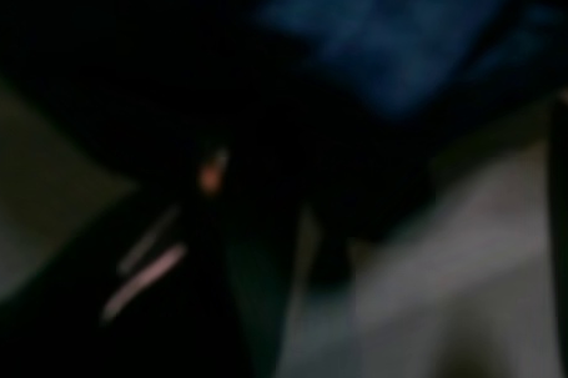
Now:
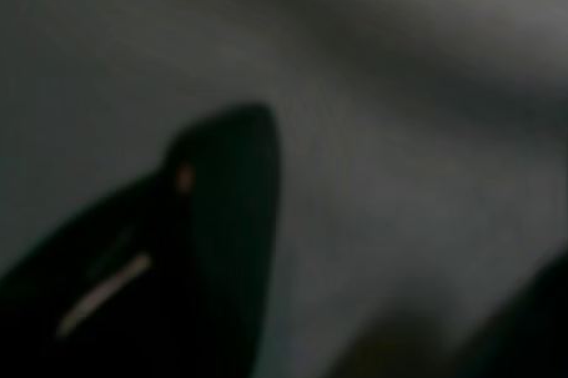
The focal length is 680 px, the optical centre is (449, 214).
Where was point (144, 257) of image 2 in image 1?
on the gripper
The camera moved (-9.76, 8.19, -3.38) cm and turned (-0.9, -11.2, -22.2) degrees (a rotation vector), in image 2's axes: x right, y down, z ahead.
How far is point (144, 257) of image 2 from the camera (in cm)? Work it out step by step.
In image 1: it moves with the camera, so can't triangulate
Depth ≈ 7.5 cm
